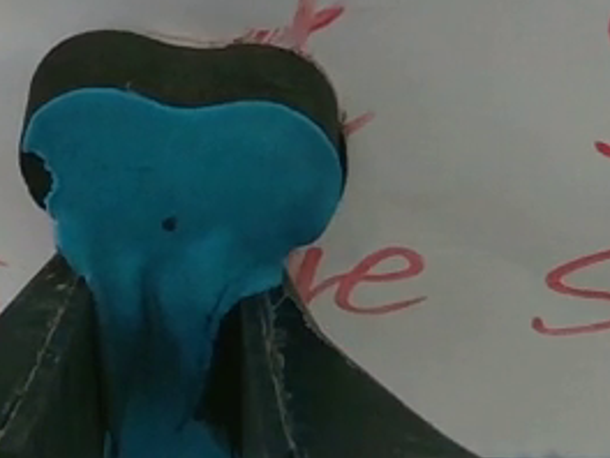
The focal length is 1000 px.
> What's the spatial distance between point <179, 320> and the blue eraser seen at <179, 179> in cm?
approx. 1.9 centimetres
> Which of these is closer to the viewer: the blue eraser seen at <179, 179> or point <338, 410>?
point <338, 410>
> How far away from the viewer does point <285, 276> sit in cm?
approx. 12.6 centimetres
> Between point <285, 276> and point <206, 123>, what's the distance in cm?
approx. 2.4 centimetres
> What's the z-distance of point <472, 86> from the camera in cm?
approx. 13.8 centimetres
> Tell me how far into the scene point <206, 123> sits, measured from the camera. Report lengths in cm.
approx. 11.3 centimetres
